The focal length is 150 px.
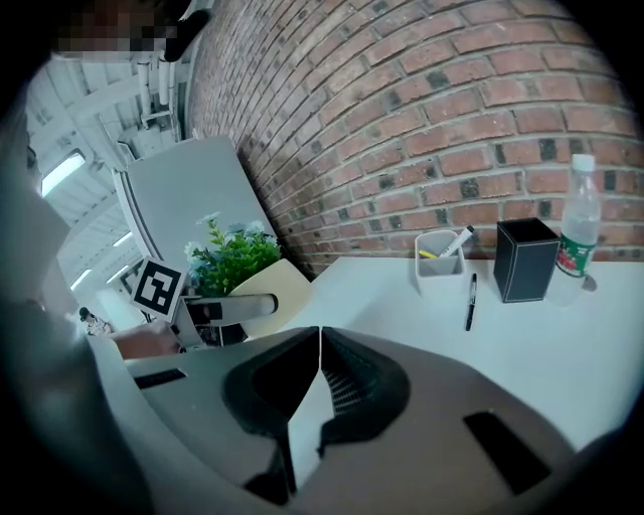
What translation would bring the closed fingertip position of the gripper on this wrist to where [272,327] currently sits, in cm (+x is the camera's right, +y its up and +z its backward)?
(-5.9, -4.3, -7.4)

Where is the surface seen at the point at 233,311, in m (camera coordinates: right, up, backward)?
(-0.099, -0.064, -0.150)

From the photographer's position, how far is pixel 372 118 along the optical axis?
0.910 ft

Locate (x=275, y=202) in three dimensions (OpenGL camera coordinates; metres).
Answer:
(-0.241, 0.259, -0.730)

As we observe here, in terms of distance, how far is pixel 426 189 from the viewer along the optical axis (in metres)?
0.298

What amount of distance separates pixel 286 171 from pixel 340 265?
0.430 meters

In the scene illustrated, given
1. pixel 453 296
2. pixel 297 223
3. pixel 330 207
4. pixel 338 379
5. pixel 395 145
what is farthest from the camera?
pixel 297 223

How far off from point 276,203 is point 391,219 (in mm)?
563

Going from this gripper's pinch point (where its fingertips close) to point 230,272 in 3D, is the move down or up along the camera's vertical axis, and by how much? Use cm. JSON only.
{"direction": "up", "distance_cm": 2.8}

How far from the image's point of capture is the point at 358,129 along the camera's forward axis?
31.4 centimetres

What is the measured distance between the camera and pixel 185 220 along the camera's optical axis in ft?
1.547

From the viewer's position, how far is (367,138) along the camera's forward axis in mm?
316

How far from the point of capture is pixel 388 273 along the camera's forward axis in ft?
1.316

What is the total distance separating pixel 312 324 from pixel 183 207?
64.4cm

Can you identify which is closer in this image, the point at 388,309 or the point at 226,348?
the point at 226,348

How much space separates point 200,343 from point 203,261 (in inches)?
4.46

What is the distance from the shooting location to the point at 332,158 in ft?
1.341

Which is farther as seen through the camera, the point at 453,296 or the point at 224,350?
the point at 453,296

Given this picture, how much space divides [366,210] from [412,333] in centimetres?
34.2

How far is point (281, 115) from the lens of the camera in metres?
0.415

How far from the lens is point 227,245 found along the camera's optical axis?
0.609 feet

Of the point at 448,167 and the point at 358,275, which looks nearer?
the point at 448,167

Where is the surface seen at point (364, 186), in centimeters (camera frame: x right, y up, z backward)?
(11.7, 18.8, -39.8)

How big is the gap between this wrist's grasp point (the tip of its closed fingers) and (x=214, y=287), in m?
0.167

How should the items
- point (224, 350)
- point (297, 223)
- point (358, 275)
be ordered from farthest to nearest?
point (297, 223)
point (358, 275)
point (224, 350)

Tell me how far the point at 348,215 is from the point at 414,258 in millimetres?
244

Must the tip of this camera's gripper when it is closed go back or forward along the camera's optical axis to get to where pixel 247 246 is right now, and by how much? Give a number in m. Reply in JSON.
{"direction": "forward", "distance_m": 0.092}
